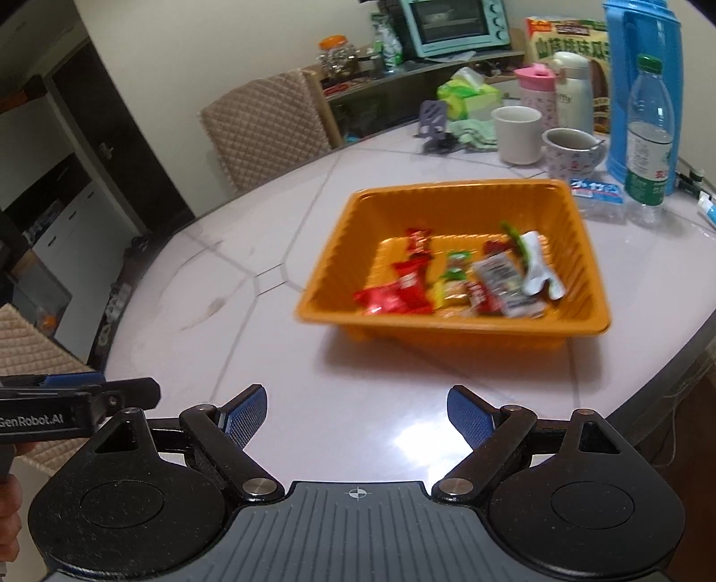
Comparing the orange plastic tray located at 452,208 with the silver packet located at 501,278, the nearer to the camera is the silver packet.
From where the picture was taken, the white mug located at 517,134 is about 44 cm away.
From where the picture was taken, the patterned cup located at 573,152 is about 36 cm away.
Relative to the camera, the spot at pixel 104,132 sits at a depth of 209 cm.
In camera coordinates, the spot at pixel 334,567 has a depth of 4 cm.
